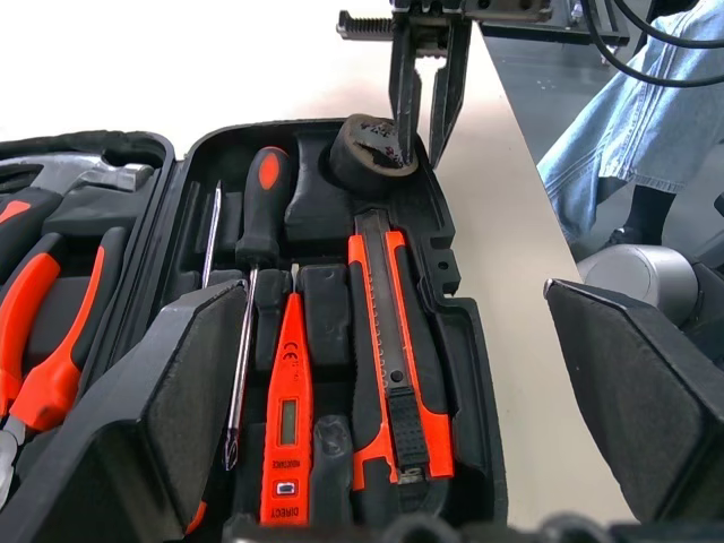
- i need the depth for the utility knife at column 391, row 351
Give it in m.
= 0.184
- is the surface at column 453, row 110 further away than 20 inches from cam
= no
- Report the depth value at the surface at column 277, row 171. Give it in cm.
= 25.3
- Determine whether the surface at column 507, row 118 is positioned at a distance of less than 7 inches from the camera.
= no
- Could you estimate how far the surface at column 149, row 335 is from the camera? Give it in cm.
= 7.1
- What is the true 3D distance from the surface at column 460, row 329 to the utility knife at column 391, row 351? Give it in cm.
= 3.0
